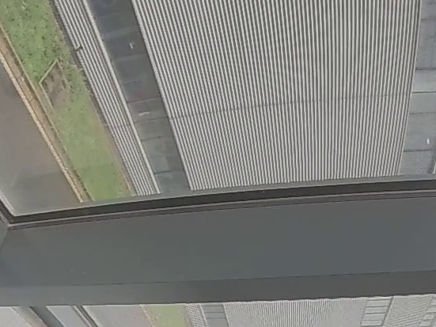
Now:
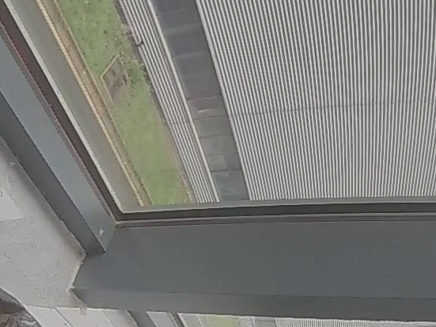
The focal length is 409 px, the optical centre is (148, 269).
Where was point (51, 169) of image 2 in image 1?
out of view
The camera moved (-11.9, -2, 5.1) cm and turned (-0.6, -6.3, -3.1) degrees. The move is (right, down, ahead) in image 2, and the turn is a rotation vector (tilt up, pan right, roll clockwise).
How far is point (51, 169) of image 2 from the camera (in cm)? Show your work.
Same point in image 1: out of view, so can't triangulate
Depth ≈ 57.2 cm
